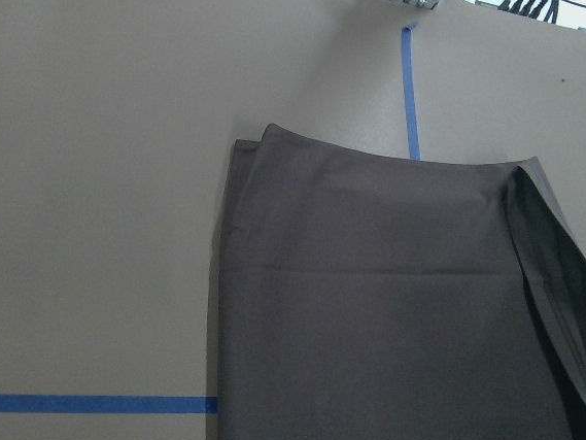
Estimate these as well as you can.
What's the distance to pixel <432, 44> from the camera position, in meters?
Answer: 0.472 m.
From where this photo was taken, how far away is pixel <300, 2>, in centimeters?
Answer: 44.6 cm.
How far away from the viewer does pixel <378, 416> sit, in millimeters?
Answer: 332 mm.
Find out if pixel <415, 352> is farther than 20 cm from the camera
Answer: Yes.
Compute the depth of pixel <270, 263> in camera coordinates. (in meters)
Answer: 0.349 m.
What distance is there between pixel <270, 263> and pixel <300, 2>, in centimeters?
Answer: 25.5 cm.
